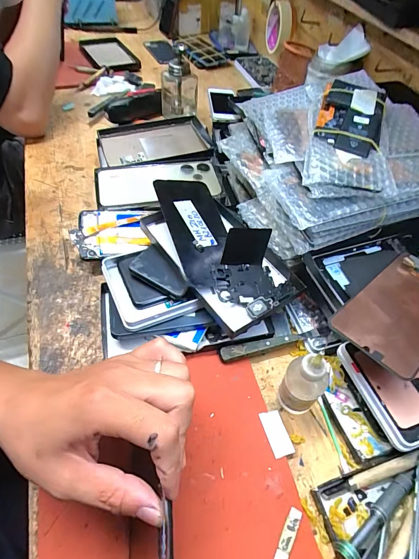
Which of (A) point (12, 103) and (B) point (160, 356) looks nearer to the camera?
(B) point (160, 356)

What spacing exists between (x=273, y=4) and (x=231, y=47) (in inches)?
8.44

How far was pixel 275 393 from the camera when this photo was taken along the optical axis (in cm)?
33.9

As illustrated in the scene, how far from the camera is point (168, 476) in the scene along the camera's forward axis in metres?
0.202

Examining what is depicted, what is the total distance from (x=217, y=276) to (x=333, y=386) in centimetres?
16.3

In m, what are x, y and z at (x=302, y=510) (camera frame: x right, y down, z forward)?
(0.076, 0.188, 0.274)

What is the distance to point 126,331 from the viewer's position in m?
0.335

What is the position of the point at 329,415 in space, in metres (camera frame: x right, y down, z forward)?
(0.117, 0.132, 0.328)

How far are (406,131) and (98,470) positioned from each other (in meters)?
0.418

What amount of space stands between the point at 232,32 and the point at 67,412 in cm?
93.1

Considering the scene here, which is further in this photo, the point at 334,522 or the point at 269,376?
the point at 269,376

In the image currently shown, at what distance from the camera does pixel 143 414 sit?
0.201m

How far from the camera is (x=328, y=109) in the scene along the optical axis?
13.70 inches

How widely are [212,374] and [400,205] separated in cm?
25.4

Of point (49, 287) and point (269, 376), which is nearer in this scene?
point (269, 376)

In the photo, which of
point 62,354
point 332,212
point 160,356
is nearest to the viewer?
point 160,356

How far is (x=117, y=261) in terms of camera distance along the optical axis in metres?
0.389

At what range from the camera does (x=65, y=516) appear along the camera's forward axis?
0.856 feet

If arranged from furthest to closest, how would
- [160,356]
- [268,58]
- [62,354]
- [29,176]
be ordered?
[268,58] → [29,176] → [62,354] → [160,356]

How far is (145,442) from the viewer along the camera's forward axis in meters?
0.196

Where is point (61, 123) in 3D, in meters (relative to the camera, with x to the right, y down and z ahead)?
(-0.265, -0.279, 0.602)

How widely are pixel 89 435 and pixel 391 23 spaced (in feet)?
1.842

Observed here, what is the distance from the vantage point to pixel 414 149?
346 mm
